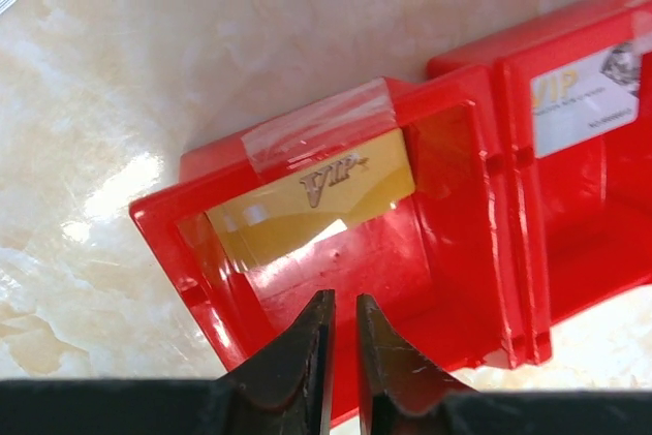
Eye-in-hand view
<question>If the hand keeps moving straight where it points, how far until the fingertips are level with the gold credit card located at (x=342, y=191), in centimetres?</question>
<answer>7.4 cm</answer>
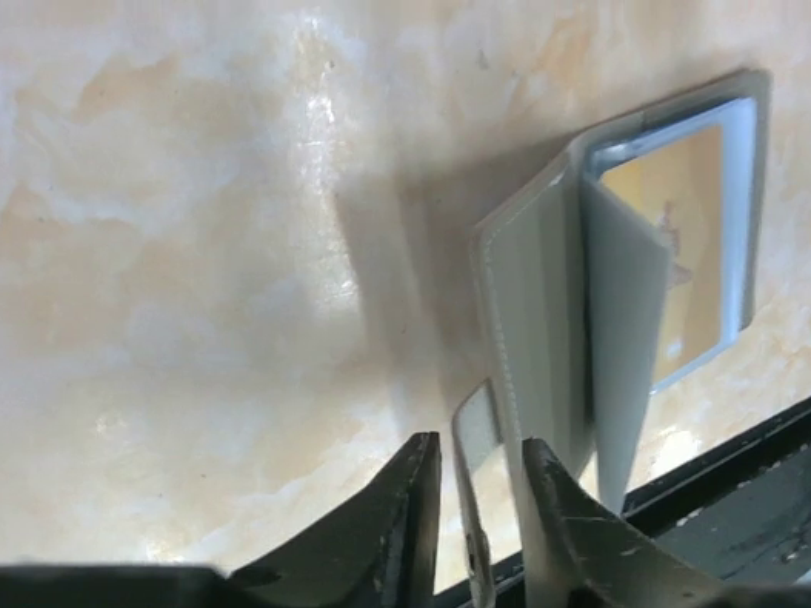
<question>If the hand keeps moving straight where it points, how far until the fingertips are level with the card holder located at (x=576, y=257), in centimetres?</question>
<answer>5.9 cm</answer>
